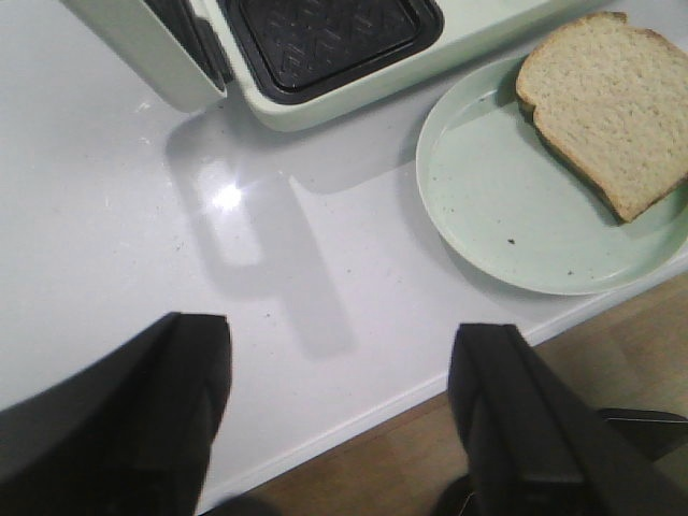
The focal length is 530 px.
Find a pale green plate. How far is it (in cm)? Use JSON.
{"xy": [483, 215], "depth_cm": 36.4}
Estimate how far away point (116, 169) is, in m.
0.412
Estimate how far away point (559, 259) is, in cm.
34.8
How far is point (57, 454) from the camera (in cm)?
6.5
